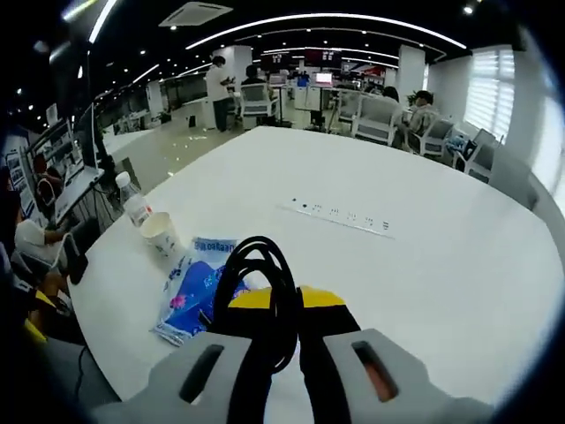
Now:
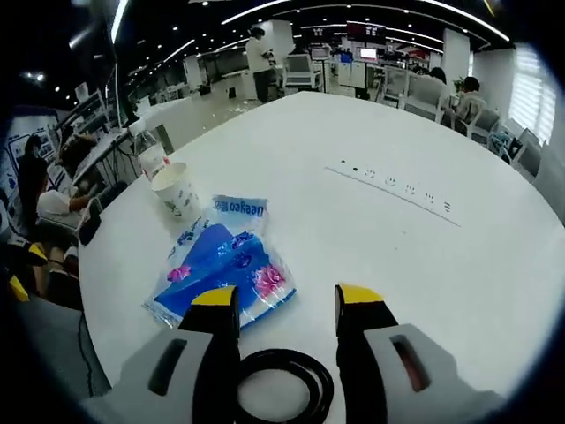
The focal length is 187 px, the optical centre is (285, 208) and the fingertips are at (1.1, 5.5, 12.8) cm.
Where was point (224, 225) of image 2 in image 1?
[205, 262]
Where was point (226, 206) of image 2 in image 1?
[204, 246]
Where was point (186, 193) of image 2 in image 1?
[172, 239]
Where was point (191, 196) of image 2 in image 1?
[175, 240]
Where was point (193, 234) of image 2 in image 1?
[181, 270]
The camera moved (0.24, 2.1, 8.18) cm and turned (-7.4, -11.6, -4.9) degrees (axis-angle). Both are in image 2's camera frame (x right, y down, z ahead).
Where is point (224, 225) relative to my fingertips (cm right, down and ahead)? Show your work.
Same point in image 1: (205, 262)
Lens distortion: too large to triangulate
Depth ≈ 25.7 cm
Right of the camera ≈ -8.7 cm
Down from the camera ≈ 2.4 cm
Offset = (right, down, depth) - fingertips = (-8.7, 2.4, 25.7) - (1.1, 5.5, 12.8) = (-9.8, -3.1, 12.9) cm
Between the fingers? no
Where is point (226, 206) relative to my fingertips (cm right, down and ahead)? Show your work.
Same point in image 1: (204, 246)
Lens distortion: too large to triangulate
Depth ≈ 28.0 cm
Right of the camera ≈ -9.2 cm
Down from the camera ≈ -0.4 cm
Offset = (right, down, depth) - fingertips = (-9.2, -0.4, 28.0) - (1.1, 5.5, 12.8) = (-10.3, -5.9, 15.2) cm
Between the fingers? no
